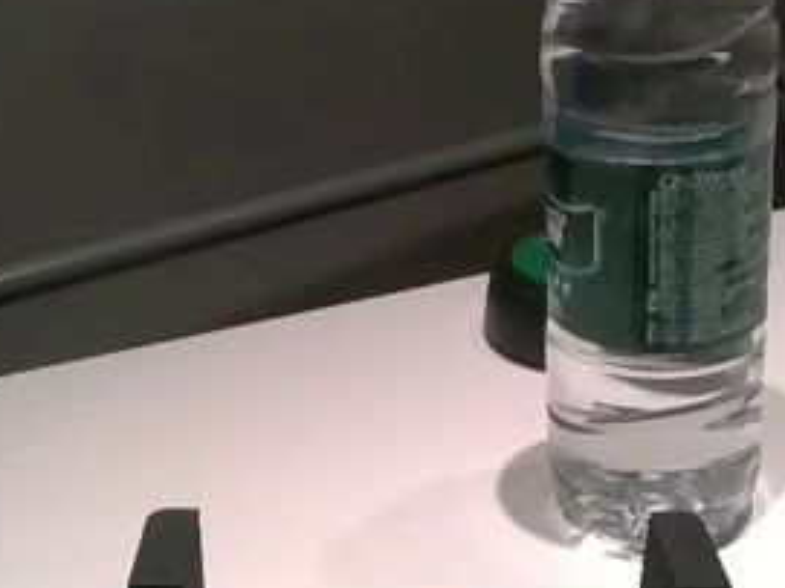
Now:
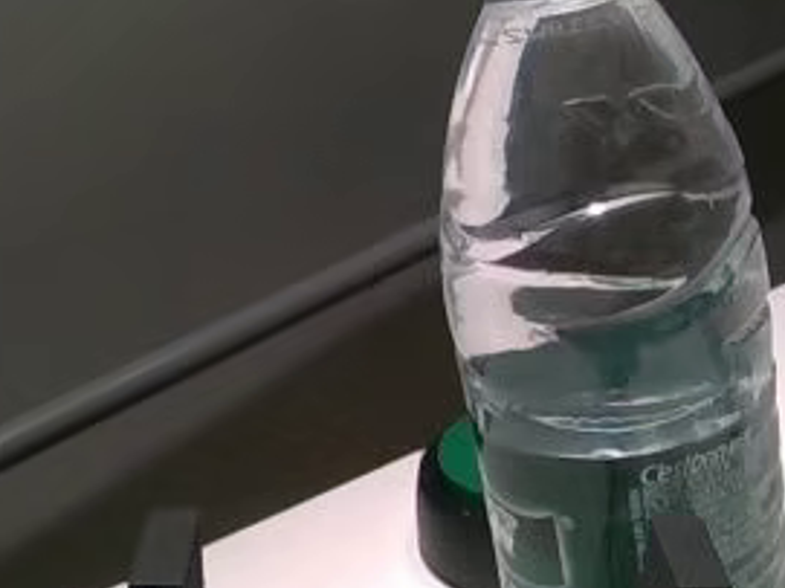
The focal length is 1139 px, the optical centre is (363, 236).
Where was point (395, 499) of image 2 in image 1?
[469, 296]
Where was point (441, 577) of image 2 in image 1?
[500, 351]
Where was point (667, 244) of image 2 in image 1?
[705, 13]
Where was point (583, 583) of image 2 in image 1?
[611, 266]
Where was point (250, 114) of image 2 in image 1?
[385, 14]
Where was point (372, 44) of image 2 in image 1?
out of view
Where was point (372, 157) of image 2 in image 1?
[488, 74]
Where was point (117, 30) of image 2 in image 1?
out of view
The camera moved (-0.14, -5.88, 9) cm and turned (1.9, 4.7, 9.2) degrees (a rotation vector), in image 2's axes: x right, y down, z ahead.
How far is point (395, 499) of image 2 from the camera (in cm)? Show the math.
Match in image 1: (469, 296)
Lens distortion: small
With the camera's turn undone = (469, 296) rotated by (-1.9, -4.7, -9.2) degrees = (387, 323)
Shift in y = 323 - 499 = -176 px
Pixels from centre = 323 - 236 = 87 px
Depth = (focal length * move down - pixels from centre * move ahead) / shift = (1139 * (-5.88) - 87 * 9) / (-176) = (-6697.32 - 783) / (-176) = -7480.32 / (-176) = 42.5 cm
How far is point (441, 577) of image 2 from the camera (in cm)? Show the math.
Match in image 1: (500, 351)
Lens distortion: small
With the camera's turn undone = (500, 351) rotated by (-1.9, -4.7, -9.2) degrees = (426, 372)
Shift in y = 372 - 577 = -205 px
Pixels from centre = 372 - 236 = 136 px
Depth = (focal length * move down - pixels from centre * move ahead) / shift = (1139 * (-5.88) - 136 * 9) / (-205) = (-6697.32 - 1224) / (-205) = -7921.32 / (-205) = 38.6 cm
